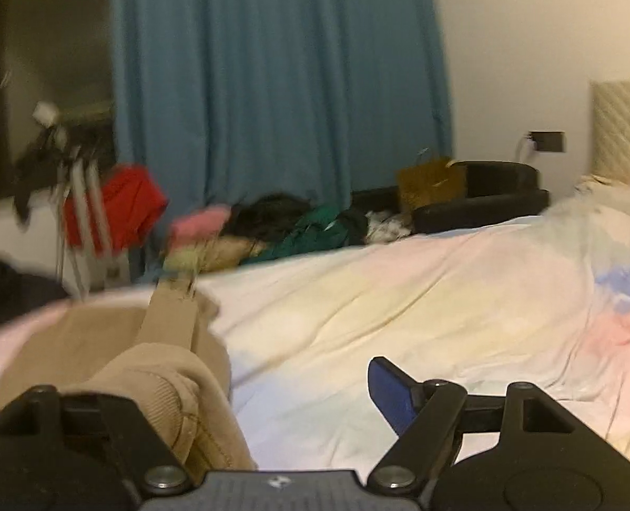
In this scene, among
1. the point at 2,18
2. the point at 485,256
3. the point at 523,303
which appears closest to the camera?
the point at 523,303

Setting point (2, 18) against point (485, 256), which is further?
point (2, 18)

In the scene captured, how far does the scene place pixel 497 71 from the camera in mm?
1643

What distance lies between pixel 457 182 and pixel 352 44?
938 mm

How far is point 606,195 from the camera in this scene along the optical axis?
31.21 inches

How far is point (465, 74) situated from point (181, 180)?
1.561 metres

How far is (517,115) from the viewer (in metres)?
1.619

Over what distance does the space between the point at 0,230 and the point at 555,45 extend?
2.660 meters

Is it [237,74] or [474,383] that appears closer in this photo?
[474,383]

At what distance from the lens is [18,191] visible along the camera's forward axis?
4.691 ft

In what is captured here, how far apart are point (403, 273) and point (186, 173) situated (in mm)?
1233

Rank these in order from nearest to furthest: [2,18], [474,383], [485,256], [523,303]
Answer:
1. [474,383]
2. [523,303]
3. [485,256]
4. [2,18]

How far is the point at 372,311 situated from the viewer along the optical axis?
1.462 feet

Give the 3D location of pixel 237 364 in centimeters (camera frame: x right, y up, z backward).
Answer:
(-7.2, -10.2, -35.3)

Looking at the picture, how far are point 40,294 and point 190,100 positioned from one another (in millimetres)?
1182

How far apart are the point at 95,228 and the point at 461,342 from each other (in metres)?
1.148

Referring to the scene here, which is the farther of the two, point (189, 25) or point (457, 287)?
point (189, 25)

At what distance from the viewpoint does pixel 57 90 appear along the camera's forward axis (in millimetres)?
1518

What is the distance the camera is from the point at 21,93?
1444 millimetres

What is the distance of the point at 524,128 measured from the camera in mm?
1601

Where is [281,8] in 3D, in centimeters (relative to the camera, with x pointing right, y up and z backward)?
(-12.8, 112.6, -152.2)

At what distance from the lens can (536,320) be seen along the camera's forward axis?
0.398 metres

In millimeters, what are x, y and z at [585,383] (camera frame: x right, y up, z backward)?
(249, -110, -280)
